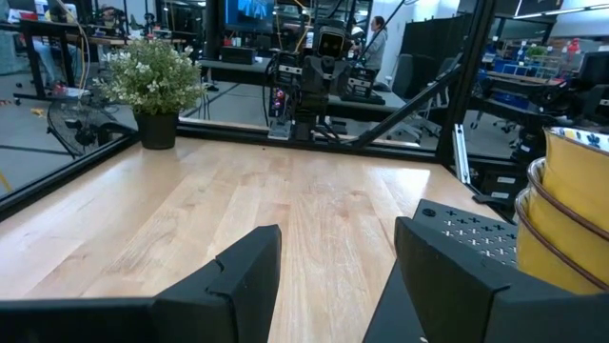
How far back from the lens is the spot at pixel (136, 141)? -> I'd estimate 66.6 cm.
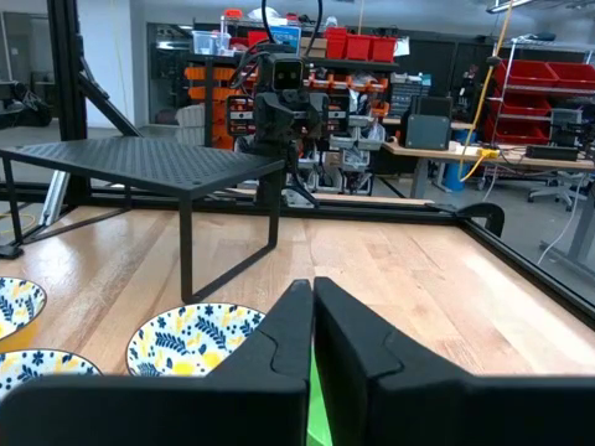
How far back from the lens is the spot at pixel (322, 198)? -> I'd estimate 87.8 cm.
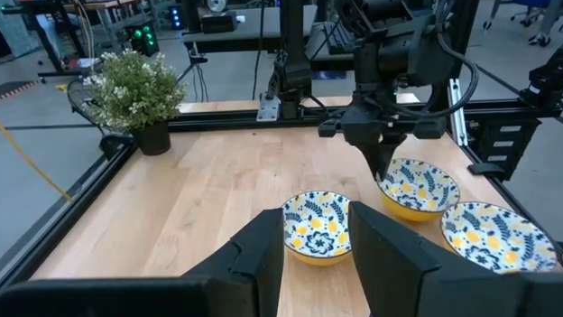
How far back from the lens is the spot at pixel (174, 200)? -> I'd estimate 53.2 cm.
